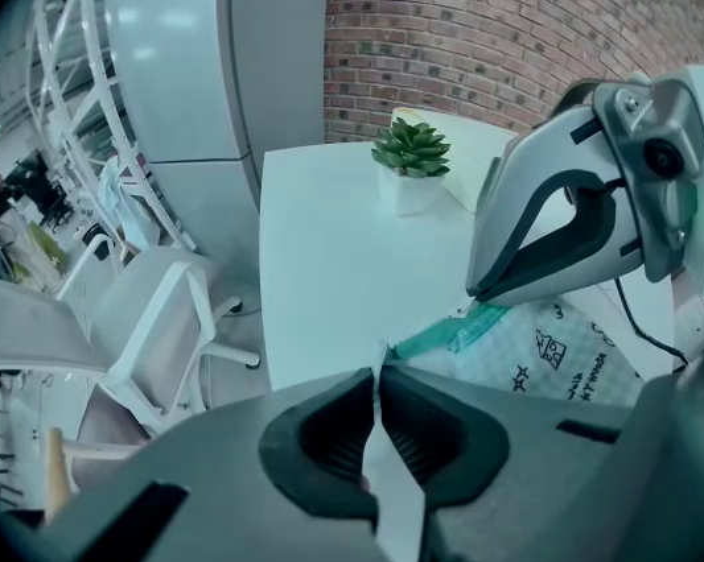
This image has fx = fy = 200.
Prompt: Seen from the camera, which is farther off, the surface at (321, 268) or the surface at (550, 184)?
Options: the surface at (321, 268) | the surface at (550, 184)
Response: the surface at (321, 268)

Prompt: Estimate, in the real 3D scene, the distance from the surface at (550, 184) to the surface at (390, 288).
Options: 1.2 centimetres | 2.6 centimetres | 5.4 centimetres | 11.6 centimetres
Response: 11.6 centimetres

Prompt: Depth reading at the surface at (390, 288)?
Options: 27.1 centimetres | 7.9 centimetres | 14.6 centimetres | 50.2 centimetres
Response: 14.6 centimetres

